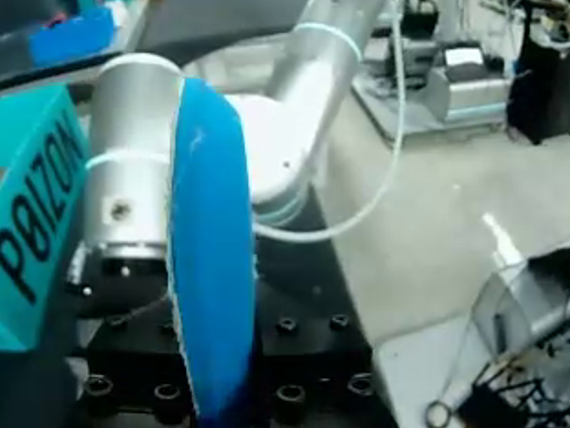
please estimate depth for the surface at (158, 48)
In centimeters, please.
~109.8 cm

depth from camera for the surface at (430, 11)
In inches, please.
~82.0 in

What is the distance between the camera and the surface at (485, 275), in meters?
~1.279 m

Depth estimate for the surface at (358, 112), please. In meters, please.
~2.096 m

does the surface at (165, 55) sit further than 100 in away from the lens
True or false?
false

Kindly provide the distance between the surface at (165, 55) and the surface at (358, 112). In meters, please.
~1.265 m

